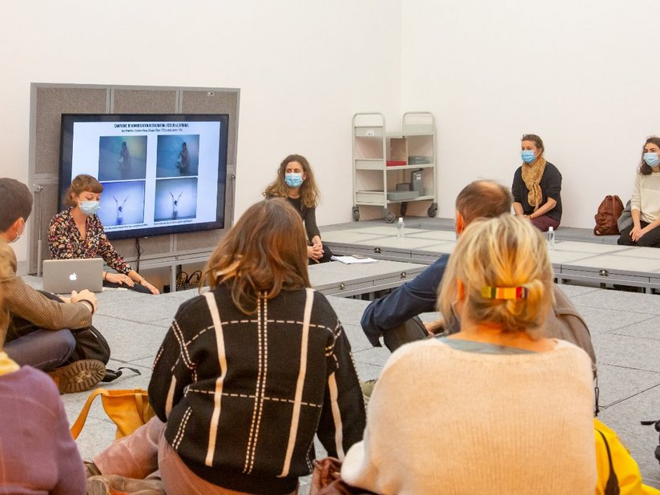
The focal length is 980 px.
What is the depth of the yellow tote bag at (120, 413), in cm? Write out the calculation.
Edges: (77, 416), (154, 414)
True size ≈ 22.9 cm
Size in the image = √((154 - 77)² + (416 - 414)²) = 77 px
Depth = focal length × true size / size in the image = 980 × 22.9 / 77 = 291.5 cm
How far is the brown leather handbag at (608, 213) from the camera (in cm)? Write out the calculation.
Edges: (612, 194), (604, 235)
True size ≈ 39.3 cm
Size in the image = √((612 - 604)² + (235 - 194)²) = 42 px
Depth = focal length × true size / size in the image = 980 × 39.3 / 42 = 917.0 cm
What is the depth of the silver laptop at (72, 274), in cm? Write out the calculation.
Edges: (42, 278), (103, 276)
True size ≈ 36.0 cm
Size in the image = √((103 - 42)² + (278 - 276)²) = 61 px
Depth = focal length × true size / size in the image = 980 × 36.0 / 61 = 578.4 cm
